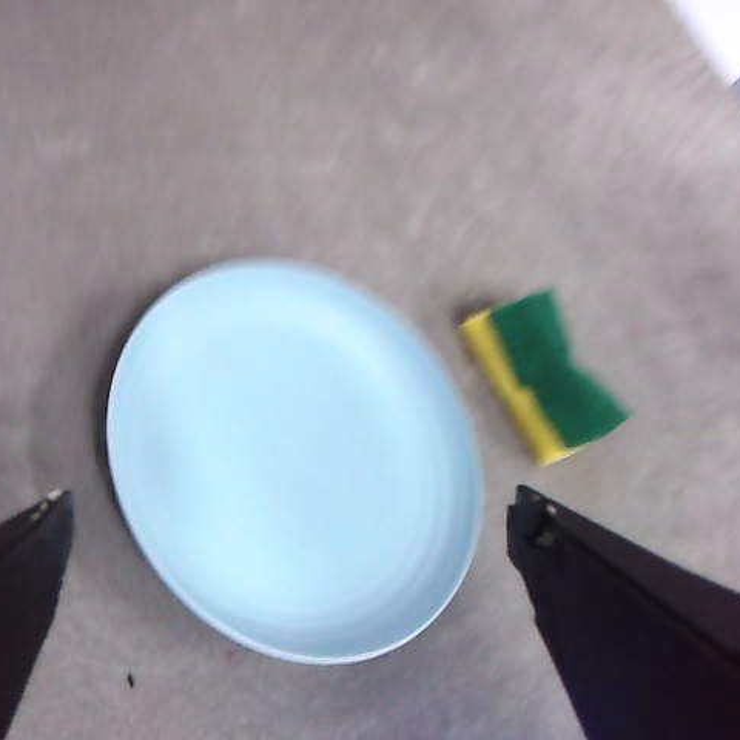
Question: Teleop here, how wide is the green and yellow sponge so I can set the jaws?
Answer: 2.1 inches

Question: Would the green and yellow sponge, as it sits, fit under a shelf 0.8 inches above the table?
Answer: no

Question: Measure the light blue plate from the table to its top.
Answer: 1.0 inches

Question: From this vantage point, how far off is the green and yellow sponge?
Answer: 17.3 inches

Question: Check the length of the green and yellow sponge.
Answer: 3.8 inches

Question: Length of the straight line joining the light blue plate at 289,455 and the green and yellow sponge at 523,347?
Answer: 7.0 inches

